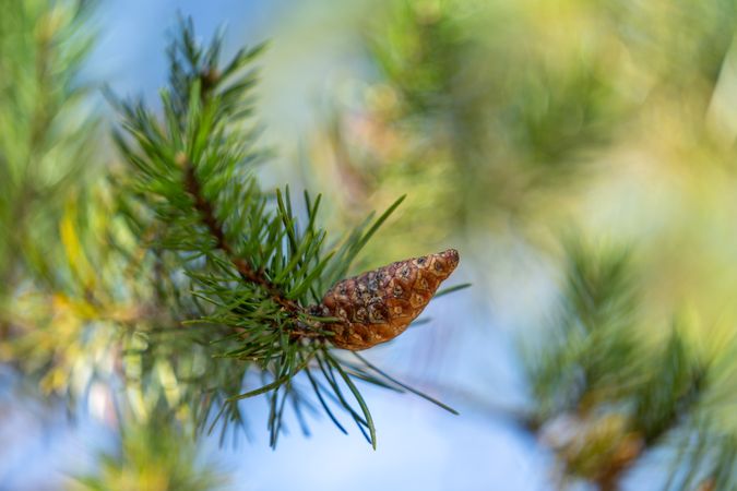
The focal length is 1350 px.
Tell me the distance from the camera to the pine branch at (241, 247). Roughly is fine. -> I'd estimate 42 cm.
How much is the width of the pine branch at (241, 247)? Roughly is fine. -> The pine branch at (241, 247): about 8 cm.
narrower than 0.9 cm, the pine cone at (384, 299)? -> no
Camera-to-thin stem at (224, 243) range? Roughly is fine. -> Estimated at 43 cm.
